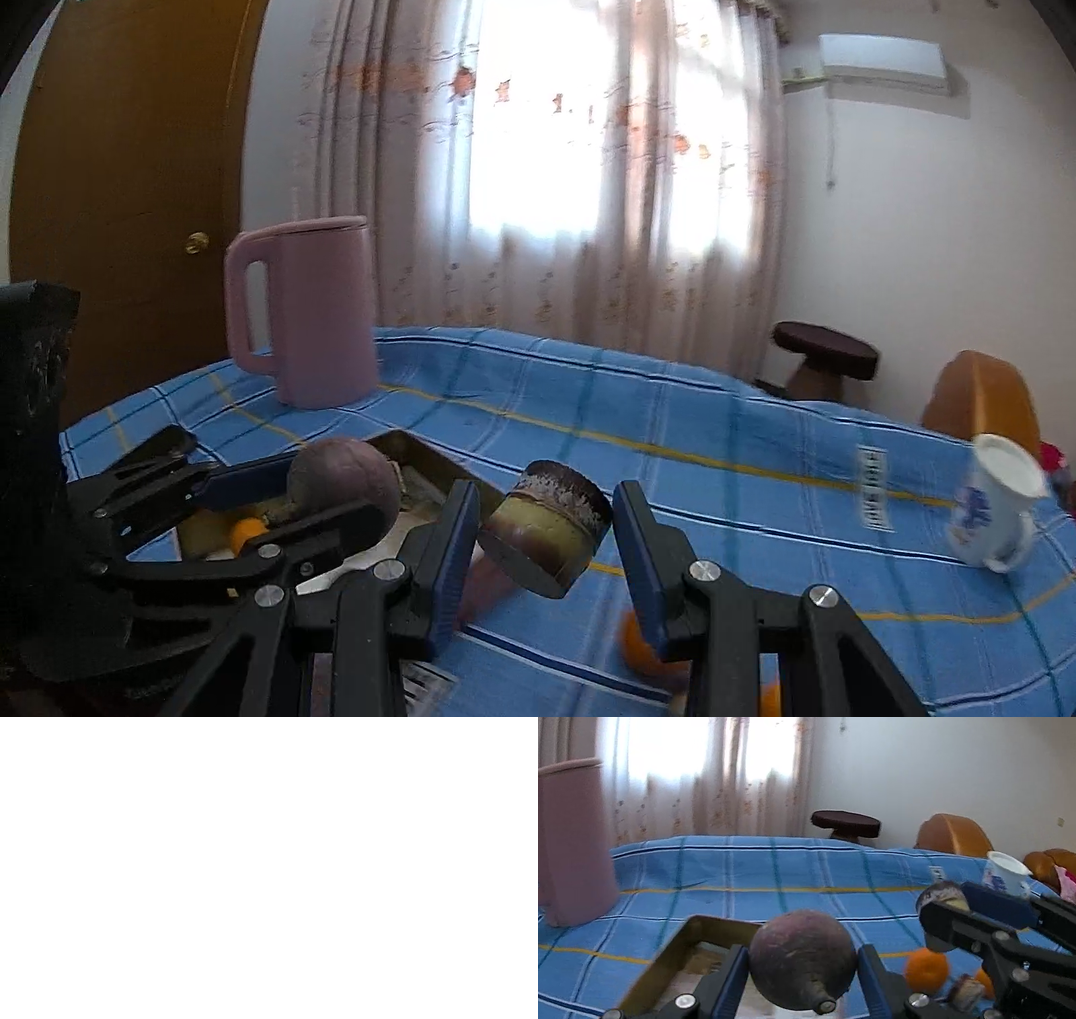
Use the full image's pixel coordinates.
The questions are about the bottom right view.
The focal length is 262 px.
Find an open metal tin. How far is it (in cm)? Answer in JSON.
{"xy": [668, 955], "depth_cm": 20.0}
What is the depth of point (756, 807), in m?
1.78
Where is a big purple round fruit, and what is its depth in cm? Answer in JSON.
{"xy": [803, 963], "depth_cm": 10.0}
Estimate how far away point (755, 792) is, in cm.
173.6
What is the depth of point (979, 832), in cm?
127.7
